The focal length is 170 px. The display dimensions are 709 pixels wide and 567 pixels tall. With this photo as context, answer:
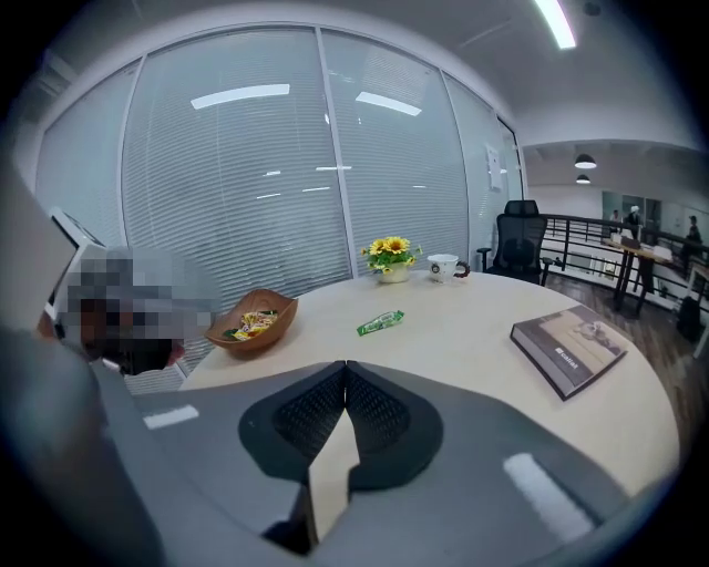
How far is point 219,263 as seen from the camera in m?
0.625

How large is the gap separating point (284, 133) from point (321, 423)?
0.962 metres

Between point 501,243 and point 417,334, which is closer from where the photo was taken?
point 417,334

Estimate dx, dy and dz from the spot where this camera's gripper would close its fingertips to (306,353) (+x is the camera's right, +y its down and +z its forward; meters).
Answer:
(-0.088, 0.096, 0.212)

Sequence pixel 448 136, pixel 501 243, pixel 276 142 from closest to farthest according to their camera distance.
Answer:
pixel 276 142 < pixel 448 136 < pixel 501 243

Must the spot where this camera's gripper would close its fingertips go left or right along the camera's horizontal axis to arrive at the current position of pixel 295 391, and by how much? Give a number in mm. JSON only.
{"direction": "left", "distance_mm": 18}

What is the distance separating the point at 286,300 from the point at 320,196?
53.5 cm

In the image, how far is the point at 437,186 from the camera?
38.28 inches

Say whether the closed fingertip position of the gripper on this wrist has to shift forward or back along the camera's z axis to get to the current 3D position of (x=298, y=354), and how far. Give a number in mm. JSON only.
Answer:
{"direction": "forward", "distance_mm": 212}

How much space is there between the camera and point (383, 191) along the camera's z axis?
831 mm

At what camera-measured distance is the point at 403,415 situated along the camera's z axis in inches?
2.05

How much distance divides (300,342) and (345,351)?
0.113 m

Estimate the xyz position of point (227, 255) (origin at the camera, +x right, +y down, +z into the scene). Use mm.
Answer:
(-552, -112, 632)

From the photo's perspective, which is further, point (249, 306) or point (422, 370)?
point (249, 306)

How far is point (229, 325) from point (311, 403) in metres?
0.447

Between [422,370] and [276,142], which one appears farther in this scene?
[276,142]

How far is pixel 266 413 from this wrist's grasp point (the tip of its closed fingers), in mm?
66

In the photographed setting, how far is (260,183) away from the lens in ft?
2.029

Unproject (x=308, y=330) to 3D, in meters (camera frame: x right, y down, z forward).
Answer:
(-0.112, 0.125, 0.401)

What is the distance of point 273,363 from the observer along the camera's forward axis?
297mm

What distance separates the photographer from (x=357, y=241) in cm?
83.8

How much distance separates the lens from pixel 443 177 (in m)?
0.980

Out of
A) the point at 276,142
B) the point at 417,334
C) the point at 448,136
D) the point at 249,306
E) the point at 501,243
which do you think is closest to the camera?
the point at 417,334

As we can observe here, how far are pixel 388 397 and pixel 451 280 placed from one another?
23.07 inches

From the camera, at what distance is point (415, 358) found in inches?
10.38

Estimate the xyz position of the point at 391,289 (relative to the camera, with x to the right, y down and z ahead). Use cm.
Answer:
(13.3, 3.1, 56.8)

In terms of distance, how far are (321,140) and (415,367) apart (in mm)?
950
